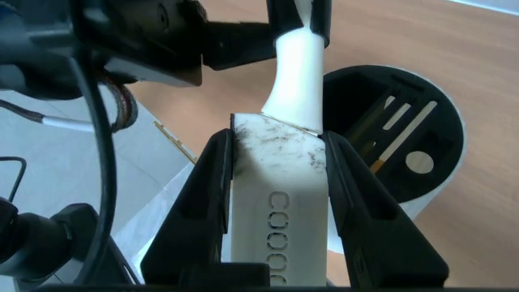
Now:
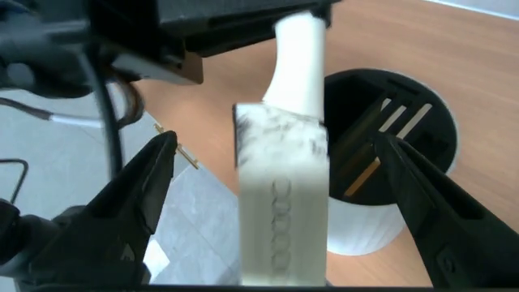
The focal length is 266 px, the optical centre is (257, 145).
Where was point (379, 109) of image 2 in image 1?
[383, 107]
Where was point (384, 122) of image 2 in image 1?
[388, 120]
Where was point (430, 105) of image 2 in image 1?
[435, 103]
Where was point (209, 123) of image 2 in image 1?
[210, 121]
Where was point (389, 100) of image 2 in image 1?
[393, 98]
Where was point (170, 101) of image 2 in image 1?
[170, 99]
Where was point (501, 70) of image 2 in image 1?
[506, 66]
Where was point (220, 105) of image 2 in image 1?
[220, 103]
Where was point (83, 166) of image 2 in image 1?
[83, 164]
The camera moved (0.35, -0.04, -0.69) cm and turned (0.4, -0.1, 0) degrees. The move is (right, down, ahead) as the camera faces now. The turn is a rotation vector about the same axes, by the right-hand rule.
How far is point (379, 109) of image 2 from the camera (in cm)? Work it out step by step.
In image 1: (383, 107)
Lens distortion: small
Corrected for the turn = (383, 107) rotated by (-0.4, 0.1, 0) degrees = (383, 109)
Parallax in x = 383 - 379 = 4 px, too small to triangulate
Depth: about 25.8 cm
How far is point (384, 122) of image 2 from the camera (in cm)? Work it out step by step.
In image 1: (388, 120)
Lens distortion: small
Corrected for the turn = (388, 120) rotated by (-0.4, 0.1, 0) degrees = (388, 122)
Parallax in x = 388 - 384 = 4 px, too small to triangulate
Depth: about 24.9 cm
